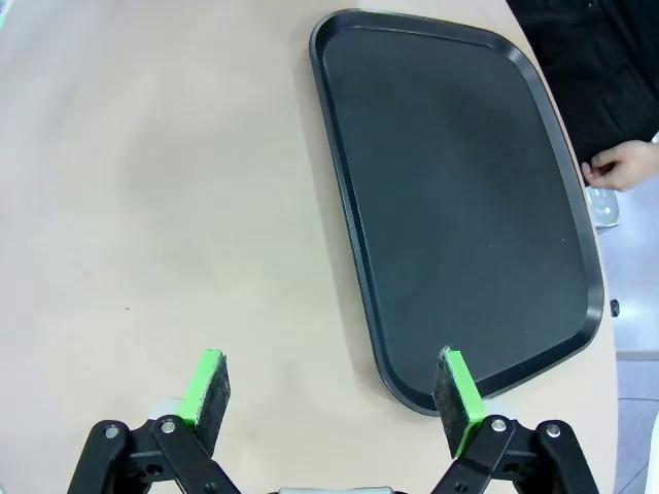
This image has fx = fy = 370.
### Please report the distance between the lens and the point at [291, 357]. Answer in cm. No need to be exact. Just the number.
23

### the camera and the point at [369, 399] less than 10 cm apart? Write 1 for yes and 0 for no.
0

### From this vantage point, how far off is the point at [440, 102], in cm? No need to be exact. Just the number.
30

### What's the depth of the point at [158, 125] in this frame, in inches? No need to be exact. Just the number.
9

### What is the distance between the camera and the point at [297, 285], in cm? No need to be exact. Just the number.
24

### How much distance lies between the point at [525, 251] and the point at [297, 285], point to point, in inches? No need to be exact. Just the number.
8

